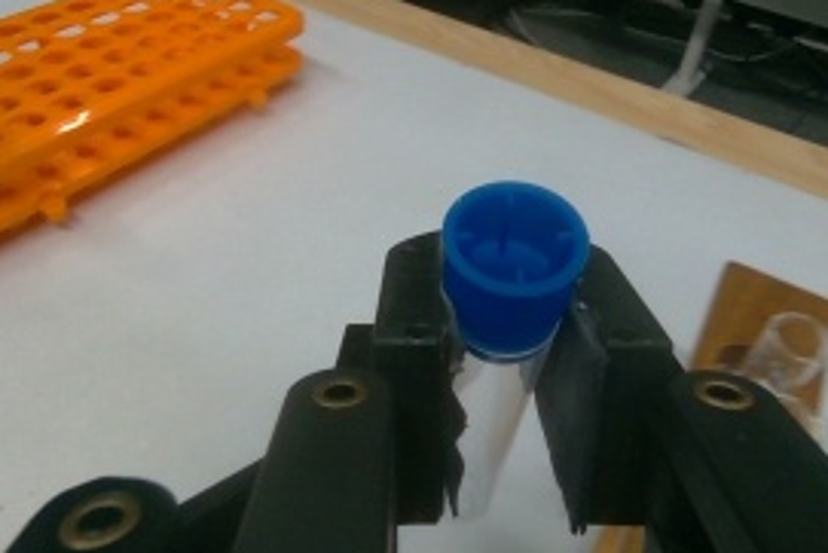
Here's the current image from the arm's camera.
Query: The blue cap: how wide? Use meters.
Result: 0.017 meters.
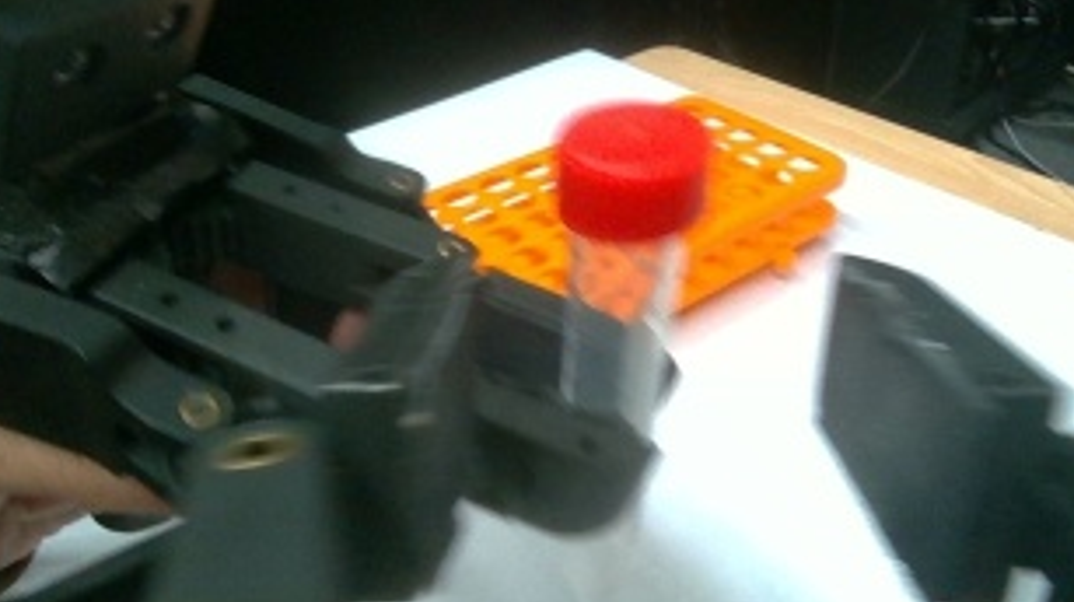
Query: The red cap: how wide? Use meters.
Result: 0.018 meters.
